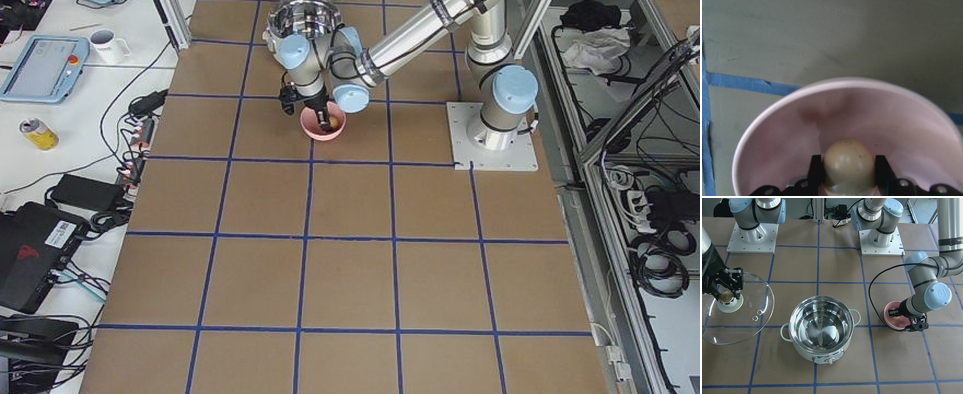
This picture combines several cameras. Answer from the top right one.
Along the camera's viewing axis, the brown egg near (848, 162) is 127 millimetres out.
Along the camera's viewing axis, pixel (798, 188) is 108 millimetres out.
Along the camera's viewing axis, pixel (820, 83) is 132 millimetres out.
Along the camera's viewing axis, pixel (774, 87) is 143 millimetres out.
